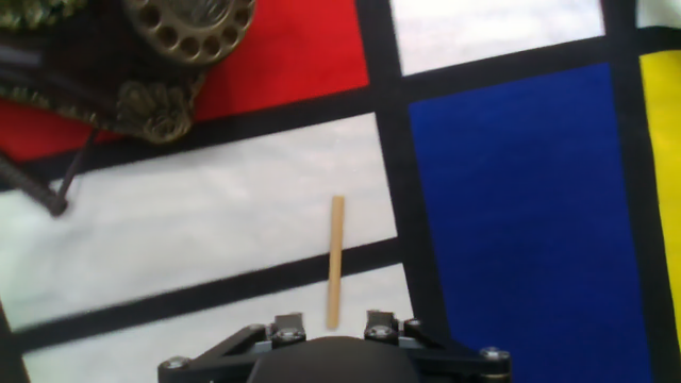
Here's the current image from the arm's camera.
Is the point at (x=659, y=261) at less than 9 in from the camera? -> No
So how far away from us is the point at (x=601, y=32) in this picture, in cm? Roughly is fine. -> 37 cm
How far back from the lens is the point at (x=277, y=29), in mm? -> 350 mm
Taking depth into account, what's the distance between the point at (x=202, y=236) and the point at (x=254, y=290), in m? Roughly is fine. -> 0.06 m
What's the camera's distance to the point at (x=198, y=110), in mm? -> 351 mm
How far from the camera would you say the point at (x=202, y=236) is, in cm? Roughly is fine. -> 36 cm
